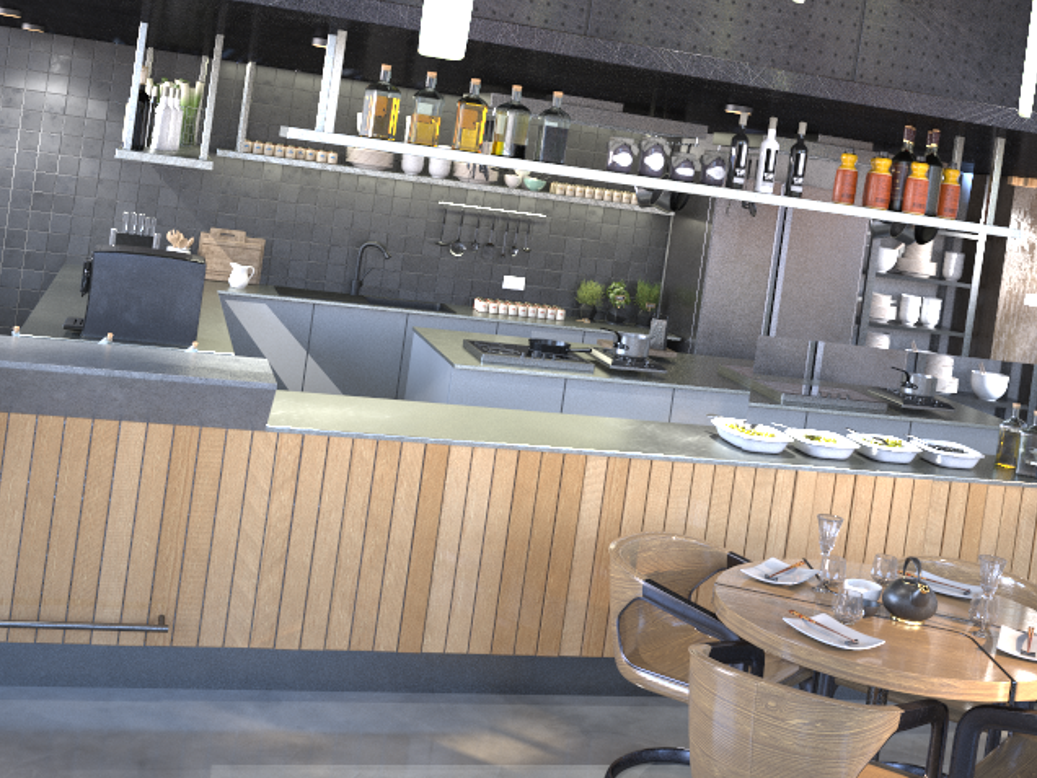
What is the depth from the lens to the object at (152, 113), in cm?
723.4
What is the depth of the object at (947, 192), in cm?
616.6
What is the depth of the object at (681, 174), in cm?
764.8
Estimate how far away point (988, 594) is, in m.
4.163
